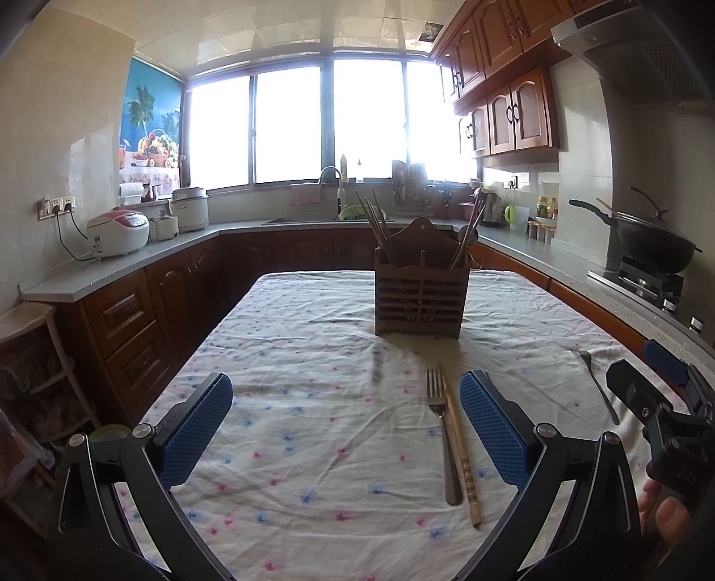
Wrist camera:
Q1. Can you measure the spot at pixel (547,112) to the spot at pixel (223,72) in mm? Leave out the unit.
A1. 2548

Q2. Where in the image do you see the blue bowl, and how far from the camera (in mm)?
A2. can't see any blue bowl

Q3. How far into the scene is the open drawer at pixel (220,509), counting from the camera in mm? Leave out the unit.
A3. not found

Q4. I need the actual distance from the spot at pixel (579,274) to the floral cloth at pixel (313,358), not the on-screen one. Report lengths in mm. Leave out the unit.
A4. 772

